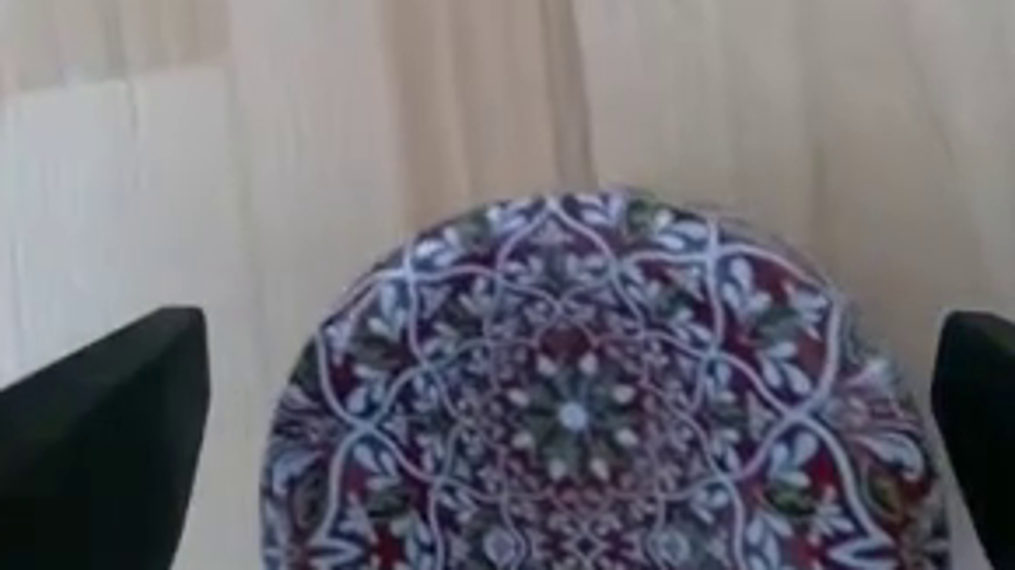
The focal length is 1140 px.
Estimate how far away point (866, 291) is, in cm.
12.7
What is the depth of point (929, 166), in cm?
12.5
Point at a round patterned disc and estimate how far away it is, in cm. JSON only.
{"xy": [589, 491], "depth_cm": 9.8}
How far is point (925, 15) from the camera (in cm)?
12.5
